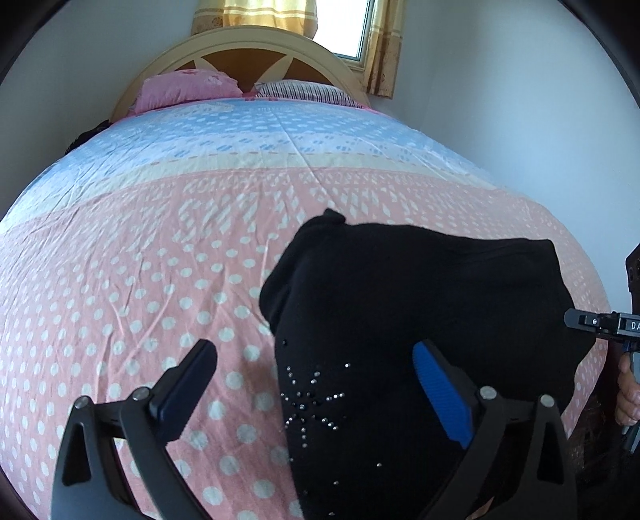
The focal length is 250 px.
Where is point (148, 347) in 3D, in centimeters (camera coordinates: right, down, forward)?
(-9.8, 4.4, 11.7)

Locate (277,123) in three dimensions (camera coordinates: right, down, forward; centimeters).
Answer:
(-9.3, -38.9, 54.5)

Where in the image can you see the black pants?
(420, 312)

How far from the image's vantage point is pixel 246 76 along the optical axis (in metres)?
1.17

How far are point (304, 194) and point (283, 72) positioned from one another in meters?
1.59

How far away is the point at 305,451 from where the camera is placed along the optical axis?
86mm

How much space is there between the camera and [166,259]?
0.17 metres

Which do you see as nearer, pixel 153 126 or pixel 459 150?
pixel 153 126

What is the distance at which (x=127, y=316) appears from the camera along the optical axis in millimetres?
127

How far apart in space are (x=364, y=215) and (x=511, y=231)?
270 millimetres

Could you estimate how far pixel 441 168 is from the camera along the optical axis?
1.542 feet

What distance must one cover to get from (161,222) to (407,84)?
2.21m

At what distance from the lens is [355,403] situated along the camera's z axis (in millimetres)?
95

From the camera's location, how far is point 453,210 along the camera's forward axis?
0.967ft

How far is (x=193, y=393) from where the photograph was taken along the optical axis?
0.263 feet

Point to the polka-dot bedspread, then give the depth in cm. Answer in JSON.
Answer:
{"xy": [140, 280], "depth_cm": 14.9}

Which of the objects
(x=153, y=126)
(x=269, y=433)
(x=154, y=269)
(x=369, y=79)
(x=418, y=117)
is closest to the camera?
(x=269, y=433)

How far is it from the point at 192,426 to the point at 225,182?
0.839 feet

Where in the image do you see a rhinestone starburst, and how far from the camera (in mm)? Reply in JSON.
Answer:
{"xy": [312, 403], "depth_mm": 98}

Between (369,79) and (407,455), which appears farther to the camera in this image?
(369,79)
